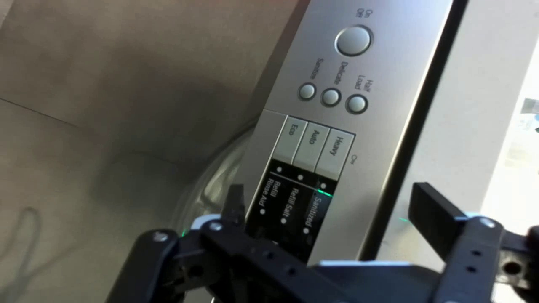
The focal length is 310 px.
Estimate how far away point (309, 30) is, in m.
0.216
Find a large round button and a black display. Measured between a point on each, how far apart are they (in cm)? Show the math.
Large round button: at (354, 37), depth ≈ 20.1 cm
Black display: at (289, 208), depth ≈ 18.9 cm
Offset in the image plane ≈ 11.8 cm
Depth offset = 20.1 - 18.9 = 1.2 cm
Straight-line distance = √(offset in the image plane² + depth offset²) = √(11.8² + 1.2²) = 11.9 cm
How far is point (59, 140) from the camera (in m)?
0.731
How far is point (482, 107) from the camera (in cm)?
16.4
